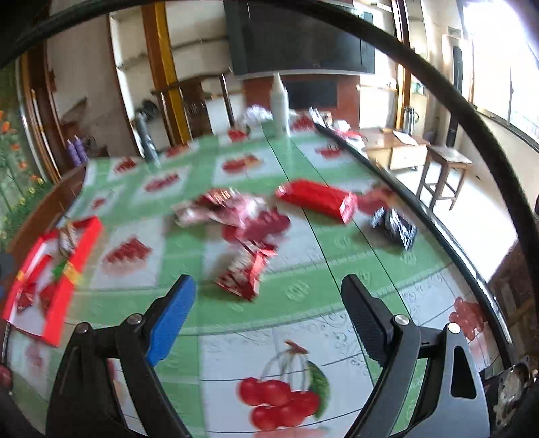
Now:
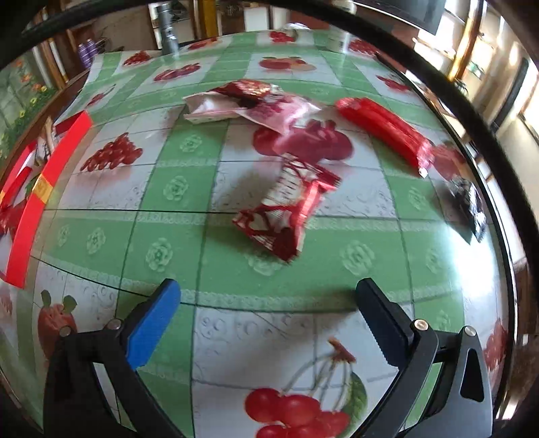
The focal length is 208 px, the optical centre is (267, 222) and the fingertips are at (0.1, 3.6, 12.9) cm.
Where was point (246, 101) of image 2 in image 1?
[215, 208]
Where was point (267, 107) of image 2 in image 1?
[228, 210]
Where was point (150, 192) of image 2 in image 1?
[161, 275]
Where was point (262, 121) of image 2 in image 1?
[226, 221]
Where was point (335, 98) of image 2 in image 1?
[278, 186]
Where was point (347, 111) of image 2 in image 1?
[284, 197]
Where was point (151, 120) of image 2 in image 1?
[151, 225]
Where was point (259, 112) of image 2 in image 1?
[224, 214]
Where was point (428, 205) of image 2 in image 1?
[353, 242]
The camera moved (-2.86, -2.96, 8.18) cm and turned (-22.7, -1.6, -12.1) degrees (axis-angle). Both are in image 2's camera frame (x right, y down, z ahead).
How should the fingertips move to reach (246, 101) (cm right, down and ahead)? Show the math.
Match in image 1: (215, 208)
Lens distortion: large, but it has little effect on this depth
Without the rotation = (215, 208) rotated by (22.7, 1.6, 12.1) degrees = (229, 107)
Parallax in x = 229 - 246 = -17 px
Pixels from centre = 229 - 267 = -38 px
Depth = (focal length × move right - pixels from centre × move ahead) / parallax = (208 × (-2.86) - (-38) × 8.18) / (-17) = (-594.88 - (-310.84)) / (-17) = -284.04 / (-17) = 16.7 cm
Right of the camera ≈ -1.9 cm
Down from the camera ≈ -11.1 cm
From the fingertips = (right, down, depth) - fingertips = (-1.9, -11.1, 16.7) - (0.1, 3.6, 12.9) = (-2.0, -14.7, 3.8) cm
Between the fingers? no
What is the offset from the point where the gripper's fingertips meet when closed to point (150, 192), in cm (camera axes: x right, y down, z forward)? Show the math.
Match in image 1: (161, 275)
Lens distortion: too large to triangulate
Depth ≈ 14.1 cm
Right of the camera ≈ -9.0 cm
Down from the camera ≈ -2.3 cm
From the fingertips = (right, down, depth) - fingertips = (-9.0, -2.3, 14.1) - (0.1, 3.6, 12.9) = (-9.1, -5.9, 1.2) cm
Between the fingers? no
